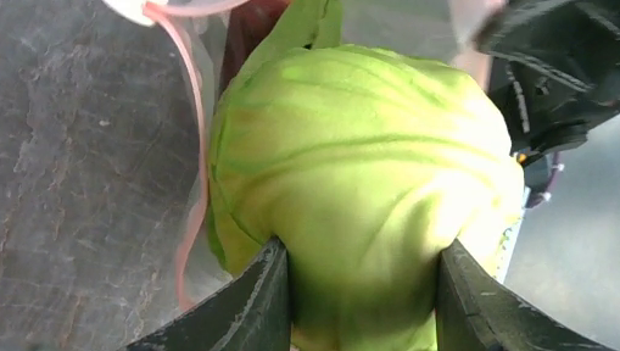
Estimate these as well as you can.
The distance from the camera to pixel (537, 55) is 170 mm.
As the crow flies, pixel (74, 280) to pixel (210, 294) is 83 mm.
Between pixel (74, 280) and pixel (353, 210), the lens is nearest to pixel (353, 210).
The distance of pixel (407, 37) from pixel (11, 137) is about 279 mm.
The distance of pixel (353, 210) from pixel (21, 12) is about 335 mm.
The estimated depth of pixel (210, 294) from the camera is 369 mm.
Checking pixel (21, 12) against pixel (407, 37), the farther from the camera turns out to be pixel (21, 12).
